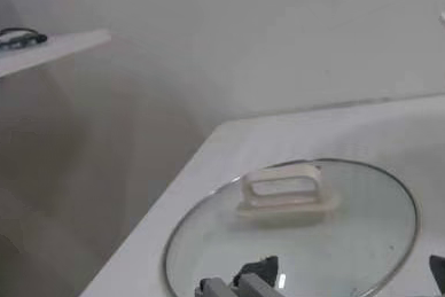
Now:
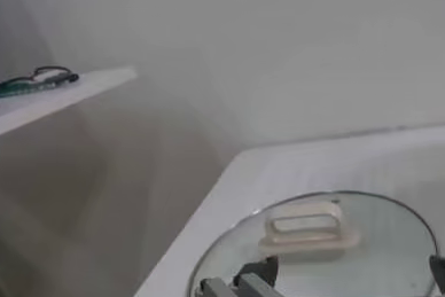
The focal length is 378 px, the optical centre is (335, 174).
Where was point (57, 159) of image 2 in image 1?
[30, 129]
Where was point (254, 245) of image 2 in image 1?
[232, 211]
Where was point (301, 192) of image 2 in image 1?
[282, 160]
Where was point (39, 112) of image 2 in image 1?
[2, 70]
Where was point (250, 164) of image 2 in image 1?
[231, 134]
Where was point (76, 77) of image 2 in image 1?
[44, 38]
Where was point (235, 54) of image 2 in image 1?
[215, 19]
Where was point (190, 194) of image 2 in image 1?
[171, 166]
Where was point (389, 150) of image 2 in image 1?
[373, 120]
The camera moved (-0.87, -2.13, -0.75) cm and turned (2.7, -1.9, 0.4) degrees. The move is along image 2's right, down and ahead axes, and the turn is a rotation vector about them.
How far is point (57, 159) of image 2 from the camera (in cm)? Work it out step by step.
In image 1: (30, 129)
Lens distortion: small
Corrected for the turn = (30, 129) rotated by (-2.7, 1.9, -0.4) degrees = (51, 150)
Shift in y = 150 − 159 = -9 px, too small to triangulate
Estimated depth ≈ 83.9 cm
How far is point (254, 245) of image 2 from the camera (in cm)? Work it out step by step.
In image 1: (232, 211)
Lens distortion: small
Corrected for the turn = (232, 211) rotated by (-2.7, 1.9, -0.4) degrees = (245, 229)
Shift in y = 229 − 245 = -16 px
Pixels from centre = 229 − 174 = 55 px
Depth = (focal length × move down − pixels from centre × move ahead) / shift = (378 × (-2.13) − 55 × (-0.75)) / (-16) = (-805.14 − (-41.25)) / (-16) = -763.89 / (-16) = 47.7 cm
